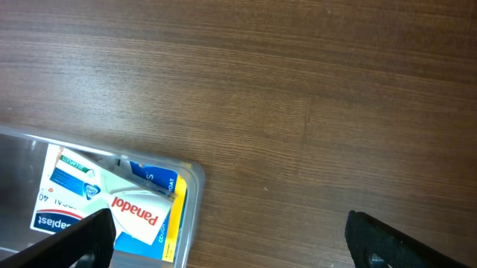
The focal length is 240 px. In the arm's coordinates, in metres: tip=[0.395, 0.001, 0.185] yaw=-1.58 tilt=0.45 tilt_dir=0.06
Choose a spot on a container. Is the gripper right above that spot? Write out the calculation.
Container: at (25, 140)
Where the gripper would land: (242, 165)
Gap right in the image ≈ -0.281 m
Gap up in the image ≈ 0.028 m
Image right, in the arm's axes = (cos(yaw), sin(yaw)) = (cos(-1.58), sin(-1.58)) = (-0.009, -1.000)
Image up, in the arm's axes = (-sin(yaw), cos(yaw)) = (1.000, -0.009)
Move = gap right * image right + gap up * image up = -0.281 * (-0.009, -1.000) + 0.028 * (1.000, -0.009) = (0.031, 0.281) m
Target = tip + move = (0.395, 0.001) + (0.031, 0.281) = (0.426, 0.282) m
Distance to move = sqrt(0.031^2 + 0.281^2) = 0.283 m
Lined up (within 0.02 m)? 0.283 >= 0.02, so no
